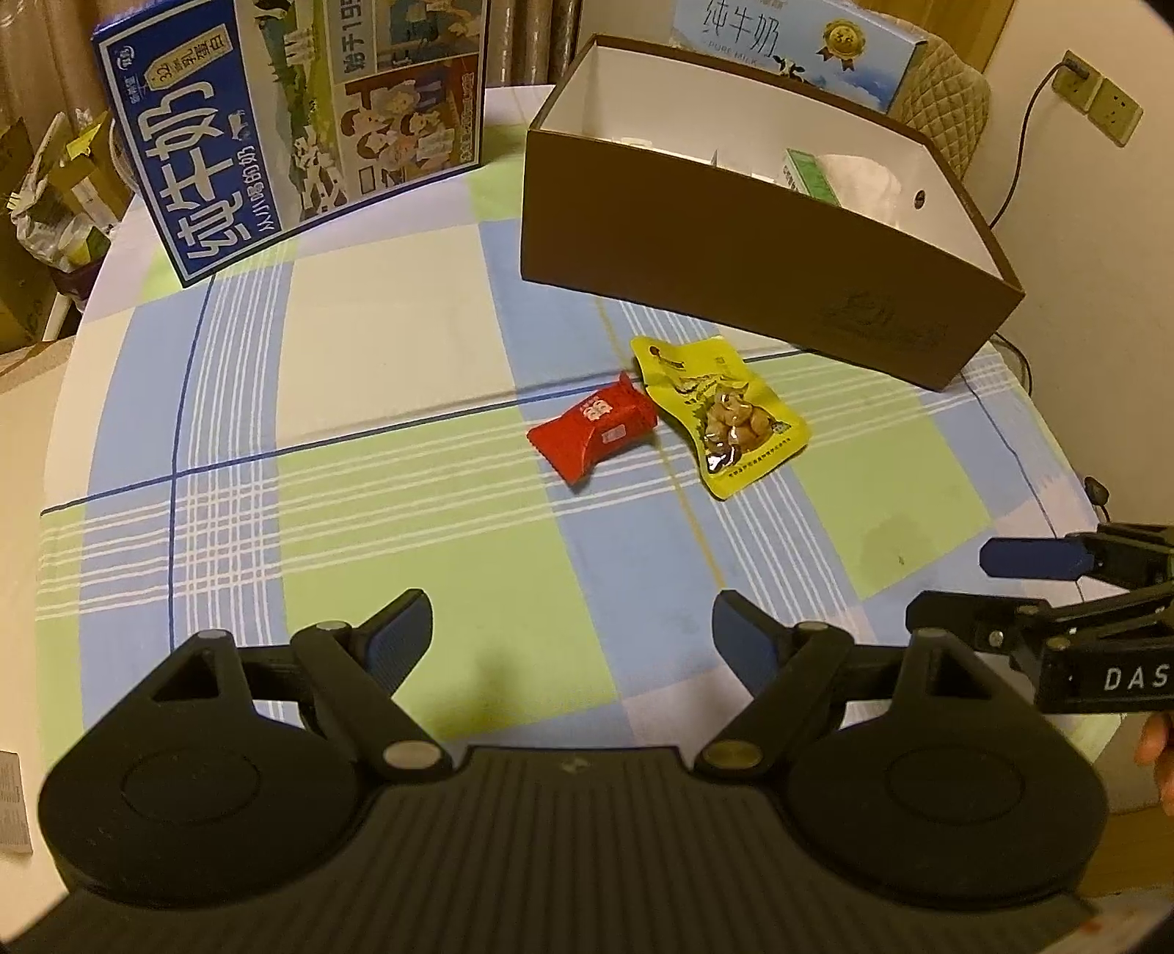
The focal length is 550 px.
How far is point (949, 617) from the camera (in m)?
0.150
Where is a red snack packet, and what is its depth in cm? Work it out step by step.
Position in the image: (593, 434)
Opposite edges: (548, 461), (644, 394)
Span in the image = √((644 - 548)² + (461 - 394)²) = 117 px
Actual span ≈ 6.4 cm
Depth = focal length · actual span / span in the image = 550 · 6.4 / 117 = 30.1 cm
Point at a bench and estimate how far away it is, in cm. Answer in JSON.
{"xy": [410, 543], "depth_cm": 26.8}
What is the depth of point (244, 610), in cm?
23.7
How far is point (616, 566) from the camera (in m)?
0.273
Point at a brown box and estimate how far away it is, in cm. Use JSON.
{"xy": [763, 263], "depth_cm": 31.1}
